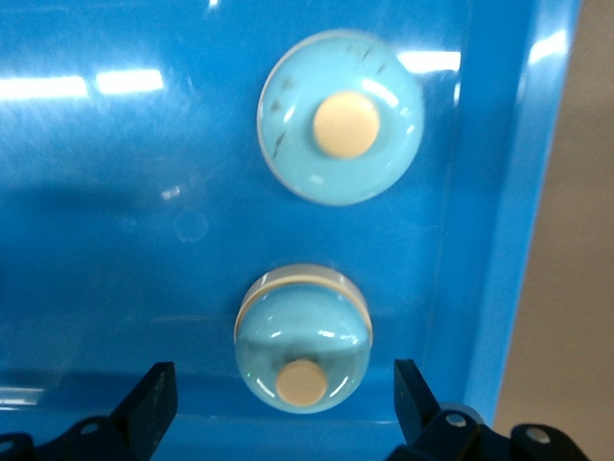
The planar move that aligns the end effector with the blue bell at (303, 341) is 8 millimetres to the right and 21 millimetres up.
The blue bell at (303, 341) lies at roughly 141 millimetres from the camera.
